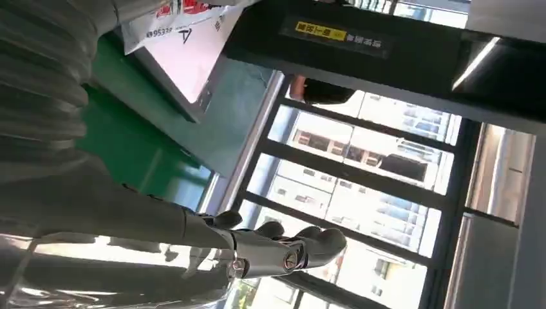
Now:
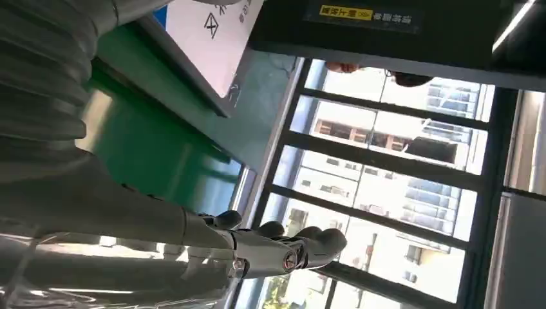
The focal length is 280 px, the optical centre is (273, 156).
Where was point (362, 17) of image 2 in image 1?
[335, 36]
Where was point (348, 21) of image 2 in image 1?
[322, 39]
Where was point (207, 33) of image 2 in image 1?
[179, 38]
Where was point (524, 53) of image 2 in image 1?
[478, 87]
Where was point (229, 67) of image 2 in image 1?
[202, 73]
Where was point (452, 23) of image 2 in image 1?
[418, 52]
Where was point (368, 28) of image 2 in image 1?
[341, 48]
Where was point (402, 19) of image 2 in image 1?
[372, 43]
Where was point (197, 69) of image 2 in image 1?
[166, 74]
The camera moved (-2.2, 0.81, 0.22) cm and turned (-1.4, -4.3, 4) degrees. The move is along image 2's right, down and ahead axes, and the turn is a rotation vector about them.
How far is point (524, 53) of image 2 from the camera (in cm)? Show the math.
Match in image 1: (478, 87)
Lens distortion: small
Corrected for the turn = (478, 87) rotated by (1.4, 4.3, -4) degrees = (508, 59)
Parallax in x = 508 - 524 = -16 px
Pixels from centre = 508 - 273 = 235 px
Depth = (focal length · move right - pixels from centre · move ahead) / parallax = (280 · (-2.2) - 235 · 0.22) / (-16) = (-616 - 51.7) / (-16) = -667.7 / (-16) = 41.7 cm
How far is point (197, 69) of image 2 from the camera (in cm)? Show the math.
Match in image 1: (166, 74)
Lens distortion: small
Corrected for the turn = (166, 74) rotated by (1.4, 4.3, -4) degrees = (183, 76)
Parallax in x = 183 - 197 = -14 px
Pixels from centre = 183 - 273 = -90 px
Depth = (focal length · move right - pixels from centre · move ahead) / parallax = (280 · (-2.2) - (-90) · 0.22) / (-14) = (-616 - (-19.8)) / (-14) = -596.2 / (-14) = 42.6 cm
